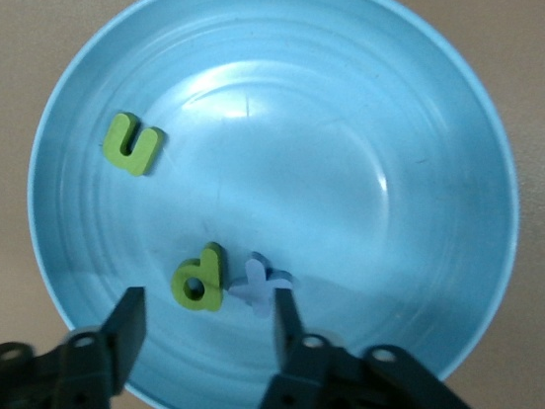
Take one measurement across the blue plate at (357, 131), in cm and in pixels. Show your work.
Real size: about 19.5 cm
Edge pixels: (29, 221), (510, 148)
Apparent size = sqrt((510 - 29)^2 + (221 - 148)^2) = 487 px
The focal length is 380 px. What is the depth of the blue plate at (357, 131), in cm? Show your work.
Depth = focal length * real size / apparent size = 380 * 19.5 / 487 = 15.2 cm
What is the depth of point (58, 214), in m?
0.178
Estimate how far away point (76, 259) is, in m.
0.183
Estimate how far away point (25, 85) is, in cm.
18.9
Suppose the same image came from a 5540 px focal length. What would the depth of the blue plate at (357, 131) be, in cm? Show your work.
Depth = focal length * real size / apparent size = 5540 * 19.5 / 487 = 221.8 cm
